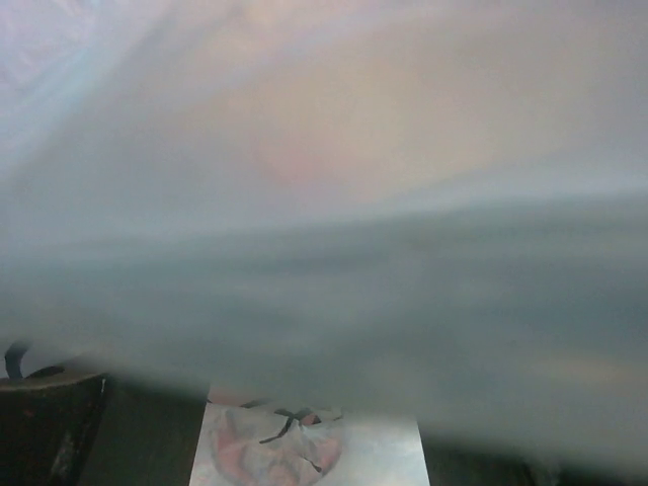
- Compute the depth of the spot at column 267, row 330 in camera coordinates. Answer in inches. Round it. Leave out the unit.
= 6
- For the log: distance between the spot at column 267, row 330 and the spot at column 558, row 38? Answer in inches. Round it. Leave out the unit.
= 8
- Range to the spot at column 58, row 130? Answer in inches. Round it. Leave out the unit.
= 5
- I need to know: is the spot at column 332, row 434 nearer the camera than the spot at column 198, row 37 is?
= No
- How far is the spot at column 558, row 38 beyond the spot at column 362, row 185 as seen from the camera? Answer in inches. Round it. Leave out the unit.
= 1
